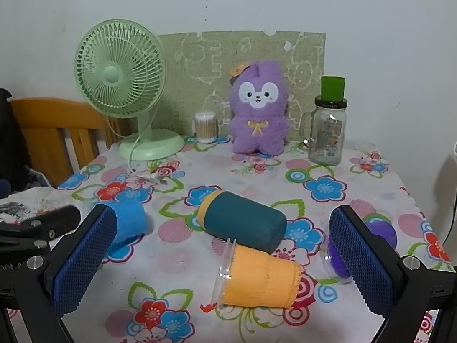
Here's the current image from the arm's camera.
Sweeping the gripper from the image's left edge toward its right edge, which object does it meet first, the green fan or the purple plush toy?
A: the purple plush toy
B: the green fan
Answer:
B
Which way would a fan aimed from the green fan at the purple plush toy push the air, left or right as seen by the camera?
A: left
B: right
Answer:
B
